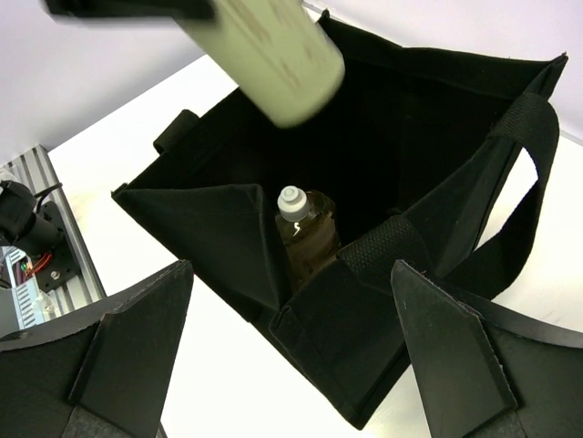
farther item, point (74, 117) vs point (303, 348):
Point (74, 117).
point (155, 258) camera range:
577 millimeters.
point (295, 62) distance from viewpoint:
233 millimeters.
camera range to point (332, 385):
279 millimeters.
which nearer point (146, 149) or point (250, 153):
Point (250, 153).
Distance (point (332, 385), point (303, 348)):
100 millimeters.
